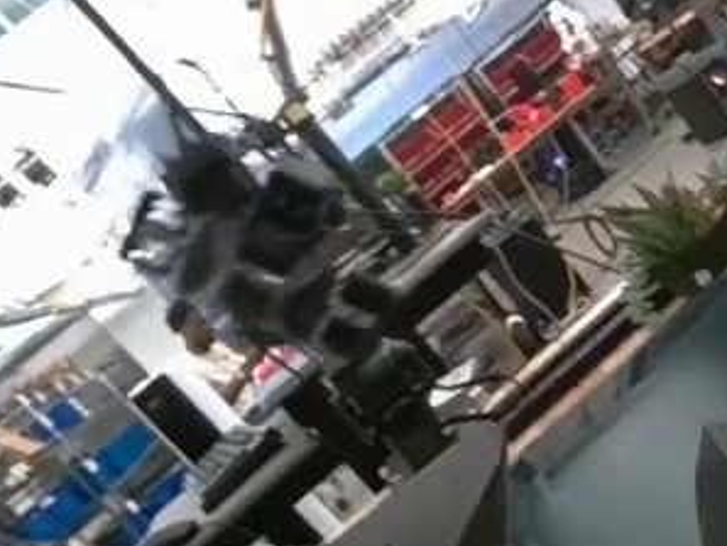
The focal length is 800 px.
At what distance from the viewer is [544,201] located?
499.0 centimetres

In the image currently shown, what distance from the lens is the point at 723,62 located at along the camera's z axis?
15.509 ft

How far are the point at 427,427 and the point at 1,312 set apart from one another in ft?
16.081

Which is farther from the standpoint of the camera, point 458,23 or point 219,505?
point 458,23

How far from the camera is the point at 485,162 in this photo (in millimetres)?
5059

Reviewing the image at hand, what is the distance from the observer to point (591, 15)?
4.989 meters

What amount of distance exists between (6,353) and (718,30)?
476.1 centimetres

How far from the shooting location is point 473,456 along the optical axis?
0.296 ft

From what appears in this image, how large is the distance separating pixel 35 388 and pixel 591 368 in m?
4.907

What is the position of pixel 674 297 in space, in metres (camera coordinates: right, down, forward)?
(0.302, 0.023, 0.732)

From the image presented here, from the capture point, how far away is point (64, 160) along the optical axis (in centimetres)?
519.3

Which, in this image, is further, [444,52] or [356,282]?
[444,52]

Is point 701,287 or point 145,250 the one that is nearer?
point 145,250

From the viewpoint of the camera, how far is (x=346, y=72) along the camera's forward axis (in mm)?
5159

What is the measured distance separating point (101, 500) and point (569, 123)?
3732 mm

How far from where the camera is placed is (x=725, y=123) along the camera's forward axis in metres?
4.756

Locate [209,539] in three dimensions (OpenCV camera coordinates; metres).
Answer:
(-0.216, 0.387, 1.186)

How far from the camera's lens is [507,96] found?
502.2 cm

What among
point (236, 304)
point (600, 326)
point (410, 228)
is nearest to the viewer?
point (236, 304)

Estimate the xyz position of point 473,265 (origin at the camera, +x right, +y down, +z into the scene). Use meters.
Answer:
(0.189, -0.012, 1.332)

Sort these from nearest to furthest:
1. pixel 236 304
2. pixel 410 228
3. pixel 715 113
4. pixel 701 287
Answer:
pixel 236 304
pixel 701 287
pixel 410 228
pixel 715 113

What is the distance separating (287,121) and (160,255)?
120.5cm

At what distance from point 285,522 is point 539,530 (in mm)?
752
